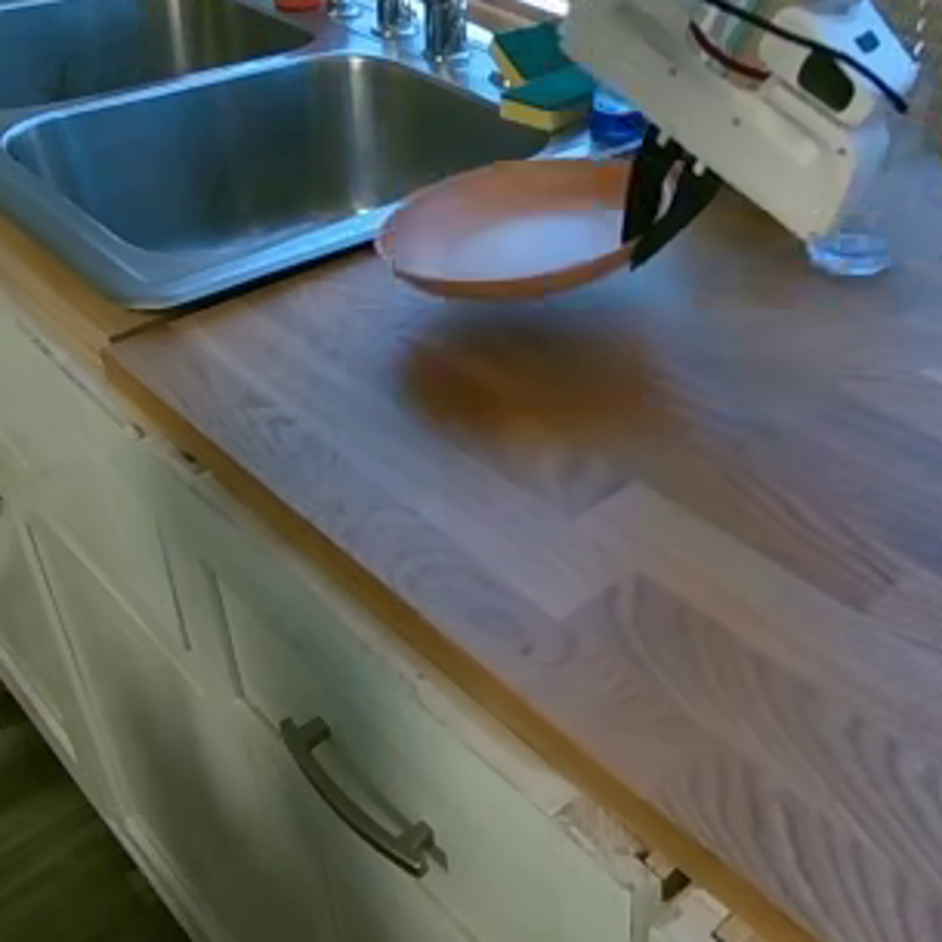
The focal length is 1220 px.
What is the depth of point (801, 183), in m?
0.65
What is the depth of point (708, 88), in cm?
65.3
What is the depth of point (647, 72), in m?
0.67
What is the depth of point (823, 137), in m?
0.63
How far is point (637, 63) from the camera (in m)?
0.67
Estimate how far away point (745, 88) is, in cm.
64.4
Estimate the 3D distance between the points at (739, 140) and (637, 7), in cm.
9.1
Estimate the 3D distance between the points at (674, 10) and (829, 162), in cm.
11.6
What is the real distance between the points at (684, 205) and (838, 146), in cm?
11.5
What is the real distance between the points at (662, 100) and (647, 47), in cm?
2.9
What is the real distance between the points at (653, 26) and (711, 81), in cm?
4.5
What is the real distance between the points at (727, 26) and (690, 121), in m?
0.08
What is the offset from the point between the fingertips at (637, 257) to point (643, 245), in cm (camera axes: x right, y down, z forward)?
0.4, -0.6, -2.1
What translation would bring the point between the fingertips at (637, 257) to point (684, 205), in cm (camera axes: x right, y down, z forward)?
2.7, -2.6, -5.0
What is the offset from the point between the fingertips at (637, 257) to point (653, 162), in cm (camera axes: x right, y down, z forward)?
0.9, -5.1, -5.0
